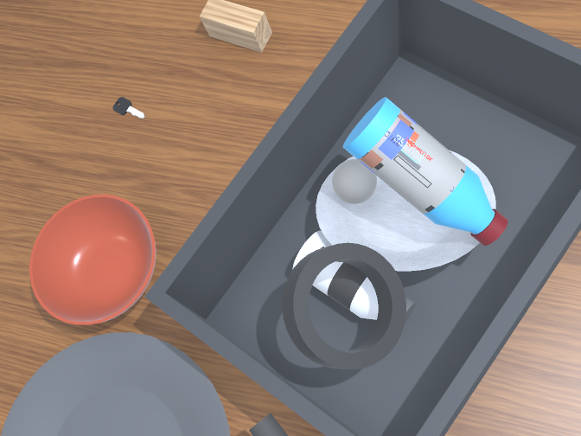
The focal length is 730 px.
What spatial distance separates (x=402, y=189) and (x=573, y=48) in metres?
0.187

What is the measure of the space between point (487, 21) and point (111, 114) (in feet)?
1.396

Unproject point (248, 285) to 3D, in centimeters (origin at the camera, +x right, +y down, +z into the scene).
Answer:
(-4.2, 6.7, 73.1)

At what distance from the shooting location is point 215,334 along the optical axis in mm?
599

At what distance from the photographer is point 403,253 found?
66.5 centimetres

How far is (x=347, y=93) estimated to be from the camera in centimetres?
71.9

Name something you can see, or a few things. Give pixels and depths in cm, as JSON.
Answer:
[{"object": "bottle", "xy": [424, 172], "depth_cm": 59.4}, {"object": "bowl", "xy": [92, 259], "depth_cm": 77.3}, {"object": "ball", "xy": [354, 182], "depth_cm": 68.1}]

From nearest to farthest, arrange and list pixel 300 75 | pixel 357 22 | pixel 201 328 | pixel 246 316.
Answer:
pixel 201 328, pixel 357 22, pixel 246 316, pixel 300 75

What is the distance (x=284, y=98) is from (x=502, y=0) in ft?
0.828

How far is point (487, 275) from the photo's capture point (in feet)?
2.261

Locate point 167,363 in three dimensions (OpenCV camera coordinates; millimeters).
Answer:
(-120, 142, 707)

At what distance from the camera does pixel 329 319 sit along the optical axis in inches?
27.71

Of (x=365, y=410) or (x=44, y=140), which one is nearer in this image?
(x=365, y=410)

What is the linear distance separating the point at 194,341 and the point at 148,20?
15.51 inches

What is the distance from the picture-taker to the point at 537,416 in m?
0.644

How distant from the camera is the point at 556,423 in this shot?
639 mm

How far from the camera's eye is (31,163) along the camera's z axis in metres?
0.834

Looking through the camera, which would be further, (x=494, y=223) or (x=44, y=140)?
(x=44, y=140)
